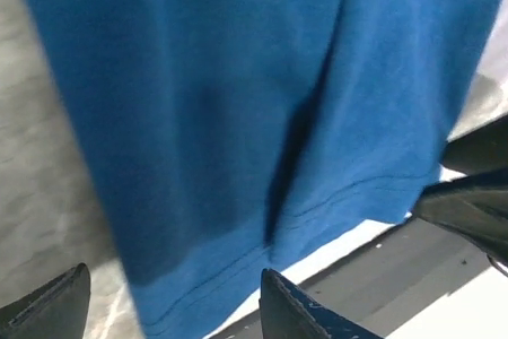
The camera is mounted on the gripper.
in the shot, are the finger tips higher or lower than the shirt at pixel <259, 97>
Lower.
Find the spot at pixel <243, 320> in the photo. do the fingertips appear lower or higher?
Higher.
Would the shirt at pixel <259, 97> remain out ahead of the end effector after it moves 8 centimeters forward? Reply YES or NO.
NO.
